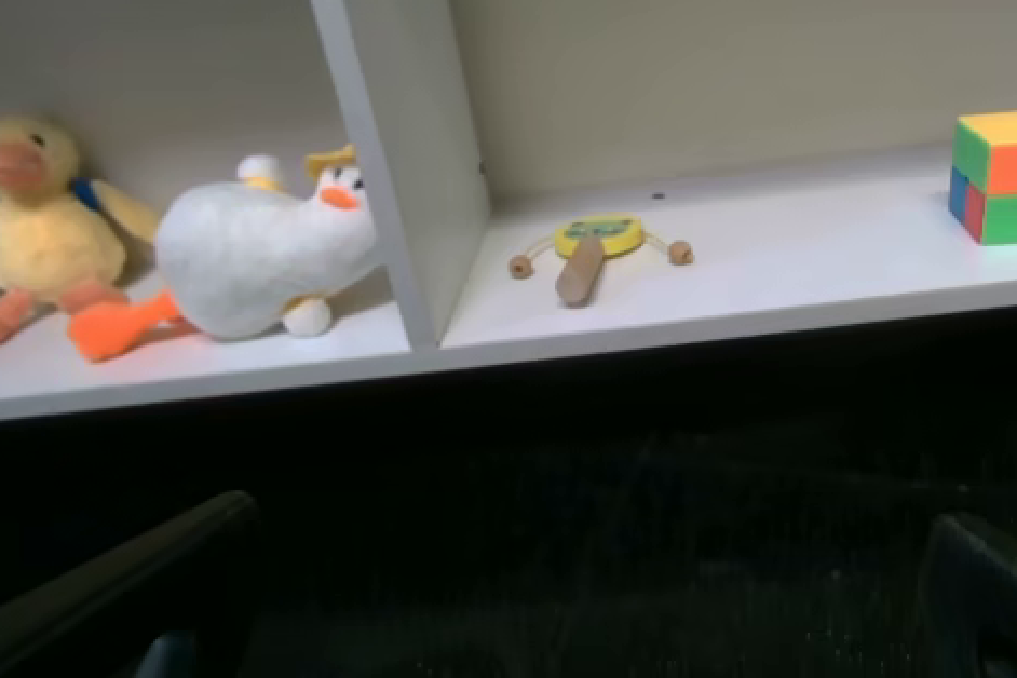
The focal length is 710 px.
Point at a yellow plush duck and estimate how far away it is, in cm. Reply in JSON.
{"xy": [57, 253], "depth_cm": 40.7}
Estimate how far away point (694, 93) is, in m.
0.47
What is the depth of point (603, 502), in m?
0.35
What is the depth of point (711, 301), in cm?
33.3
